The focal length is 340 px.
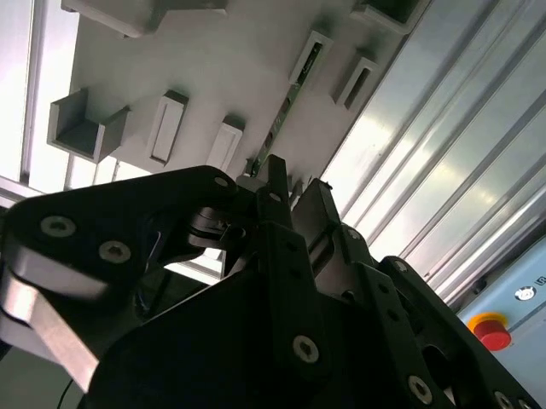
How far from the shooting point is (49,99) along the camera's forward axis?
0.270 m

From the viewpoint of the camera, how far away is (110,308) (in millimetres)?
69

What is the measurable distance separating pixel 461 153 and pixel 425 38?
9.8 cm

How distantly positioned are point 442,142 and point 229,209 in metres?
0.226

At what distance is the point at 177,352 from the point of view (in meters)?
0.061

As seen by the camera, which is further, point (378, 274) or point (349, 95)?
point (349, 95)

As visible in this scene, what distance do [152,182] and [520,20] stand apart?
10.44 inches

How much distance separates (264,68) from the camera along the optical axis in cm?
24.1

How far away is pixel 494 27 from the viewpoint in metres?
0.227

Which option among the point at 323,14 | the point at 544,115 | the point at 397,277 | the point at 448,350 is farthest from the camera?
the point at 544,115

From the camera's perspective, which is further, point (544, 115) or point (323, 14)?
point (544, 115)

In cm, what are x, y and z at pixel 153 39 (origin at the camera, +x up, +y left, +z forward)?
(11.4, 8.3, 23.5)

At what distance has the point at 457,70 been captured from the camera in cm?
24.2

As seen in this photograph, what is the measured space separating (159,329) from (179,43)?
0.223 metres

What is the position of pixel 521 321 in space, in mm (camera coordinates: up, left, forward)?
(-116, -242, 324)

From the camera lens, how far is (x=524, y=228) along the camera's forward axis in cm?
30.8

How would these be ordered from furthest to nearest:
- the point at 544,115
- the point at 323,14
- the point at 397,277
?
1. the point at 544,115
2. the point at 323,14
3. the point at 397,277

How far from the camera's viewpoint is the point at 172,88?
0.252m

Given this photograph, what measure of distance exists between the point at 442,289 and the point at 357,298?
313 millimetres

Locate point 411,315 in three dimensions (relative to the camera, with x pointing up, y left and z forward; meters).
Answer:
(-0.036, -0.044, 0.107)

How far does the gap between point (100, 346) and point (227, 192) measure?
59 millimetres

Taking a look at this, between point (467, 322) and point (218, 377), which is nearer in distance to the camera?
point (218, 377)

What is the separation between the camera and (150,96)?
0.256m
